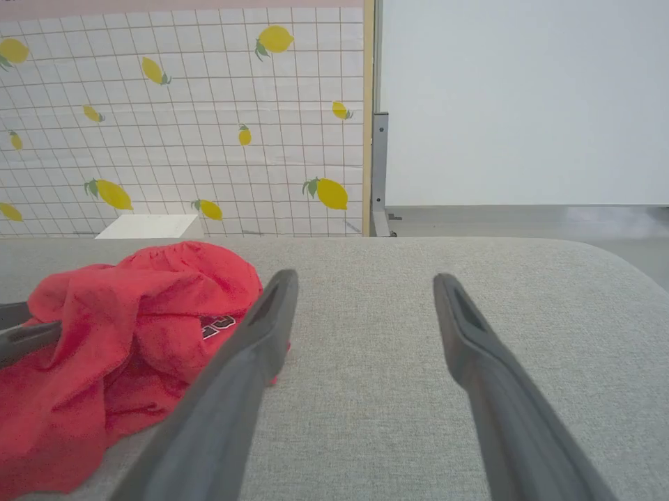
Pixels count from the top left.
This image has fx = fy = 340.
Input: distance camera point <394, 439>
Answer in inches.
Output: 8.5 inches
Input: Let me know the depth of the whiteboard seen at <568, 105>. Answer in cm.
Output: 93.4 centimetres
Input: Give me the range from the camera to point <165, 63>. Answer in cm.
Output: 77.1 centimetres
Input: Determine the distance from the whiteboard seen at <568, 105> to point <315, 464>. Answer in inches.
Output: 44.7 inches
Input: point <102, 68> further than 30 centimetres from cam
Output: yes
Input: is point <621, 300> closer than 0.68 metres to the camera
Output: yes
